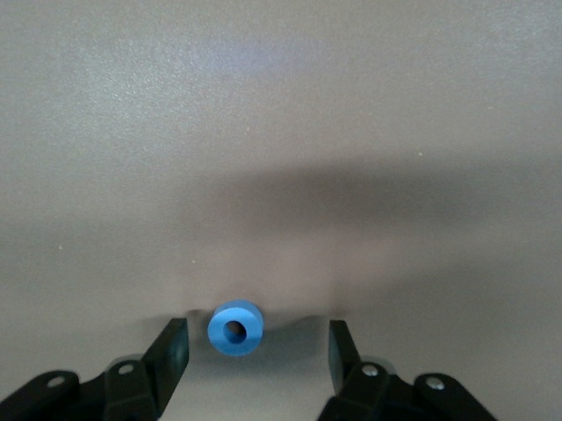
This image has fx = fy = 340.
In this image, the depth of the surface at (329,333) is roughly 5.8 inches.
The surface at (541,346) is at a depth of 6.5 inches.
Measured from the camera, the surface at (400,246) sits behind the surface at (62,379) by 2.0 inches.
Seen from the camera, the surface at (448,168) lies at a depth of 5.8 inches.
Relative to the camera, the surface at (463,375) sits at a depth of 6.6 inches.
